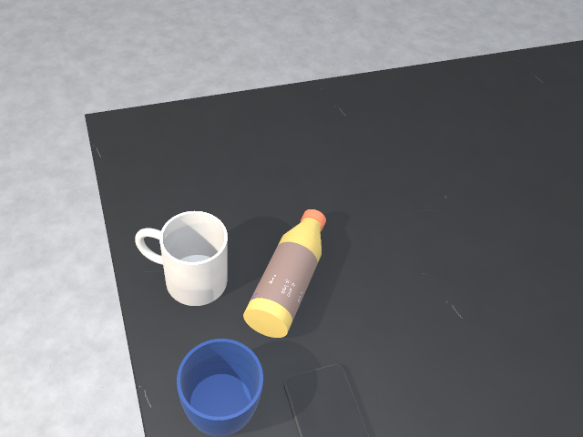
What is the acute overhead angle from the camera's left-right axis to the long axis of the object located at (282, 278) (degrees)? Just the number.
69
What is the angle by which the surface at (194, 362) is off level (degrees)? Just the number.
87
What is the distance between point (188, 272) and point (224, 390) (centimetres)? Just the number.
13.1
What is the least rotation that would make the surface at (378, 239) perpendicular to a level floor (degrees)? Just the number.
90
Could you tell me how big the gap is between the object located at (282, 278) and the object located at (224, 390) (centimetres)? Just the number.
5.1
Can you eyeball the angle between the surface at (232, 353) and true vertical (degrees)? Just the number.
3
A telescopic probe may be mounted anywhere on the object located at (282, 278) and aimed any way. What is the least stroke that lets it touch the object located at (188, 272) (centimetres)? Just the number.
4.0
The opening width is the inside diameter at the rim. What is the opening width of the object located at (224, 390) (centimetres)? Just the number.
7.6
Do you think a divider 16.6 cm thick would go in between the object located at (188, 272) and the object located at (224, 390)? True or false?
false
